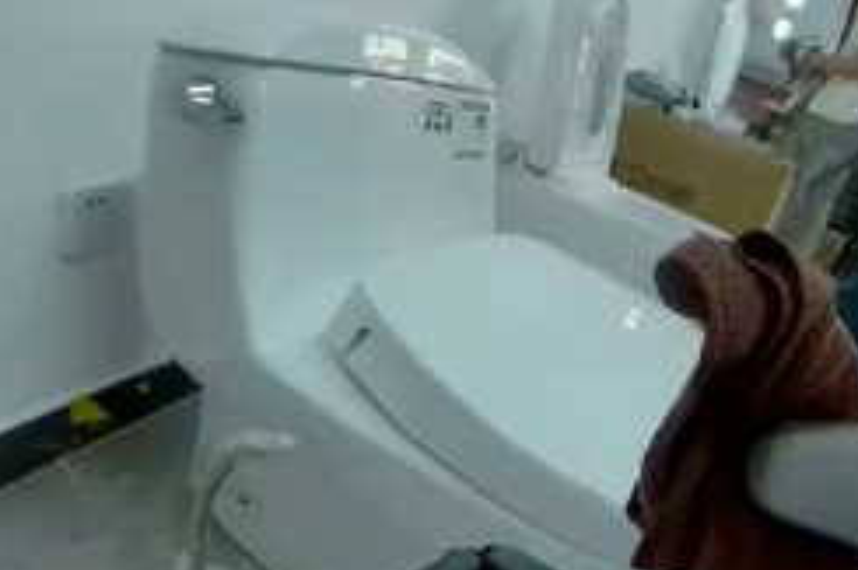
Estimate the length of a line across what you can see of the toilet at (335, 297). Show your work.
True span ≈ 51.4 cm
Edges: (147, 304), (634, 287)
Span in pixels = √((634 − 147)² + (304 − 287)²) = 487 px
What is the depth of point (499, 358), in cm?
37.4
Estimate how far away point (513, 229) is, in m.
1.228
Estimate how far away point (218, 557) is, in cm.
60.2
